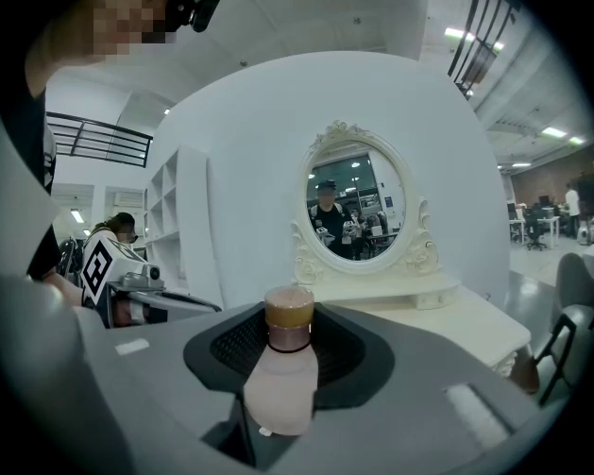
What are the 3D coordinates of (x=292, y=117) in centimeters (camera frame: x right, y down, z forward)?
(-2.4, -67.4, 66.2)

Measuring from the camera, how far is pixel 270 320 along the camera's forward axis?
0.293ft

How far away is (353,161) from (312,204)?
0.287 metres

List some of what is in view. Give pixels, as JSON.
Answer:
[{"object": "small bottle", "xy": [281, 374]}]

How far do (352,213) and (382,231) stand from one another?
15.8cm

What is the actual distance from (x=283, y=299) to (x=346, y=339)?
0.046 meters

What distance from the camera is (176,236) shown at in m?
0.853

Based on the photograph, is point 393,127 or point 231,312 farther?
point 393,127

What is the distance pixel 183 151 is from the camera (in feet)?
2.545

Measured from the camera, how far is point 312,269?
659mm

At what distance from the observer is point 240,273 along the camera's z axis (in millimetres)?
902

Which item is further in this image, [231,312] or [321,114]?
[321,114]

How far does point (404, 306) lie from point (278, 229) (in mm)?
687

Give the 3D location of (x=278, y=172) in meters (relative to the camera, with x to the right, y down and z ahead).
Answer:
(-0.102, -0.353, 0.729)

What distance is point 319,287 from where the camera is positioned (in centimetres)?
64.9

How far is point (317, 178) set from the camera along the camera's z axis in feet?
2.165

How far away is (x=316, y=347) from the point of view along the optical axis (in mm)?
91

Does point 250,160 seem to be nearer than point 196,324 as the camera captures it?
No
